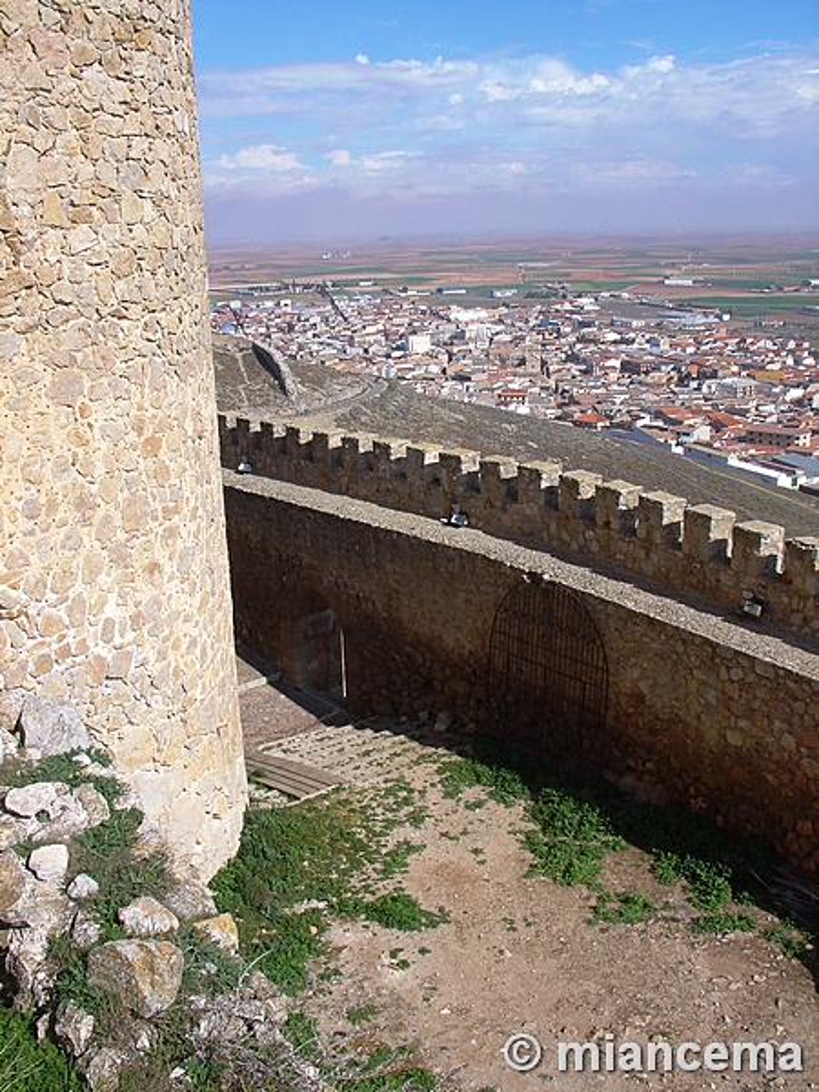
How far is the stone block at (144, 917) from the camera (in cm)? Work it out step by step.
Opposite edges: (117, 918), (178, 919)
True span: about 21.5 cm
Span in the image = sqrt((178 - 117)^2 + (919 - 918)^2) = 61 px
Focal length: about 1100 px
Depth = focal length * true span / span in the image = 1100 * 21.5 / 61 = 387.7 cm
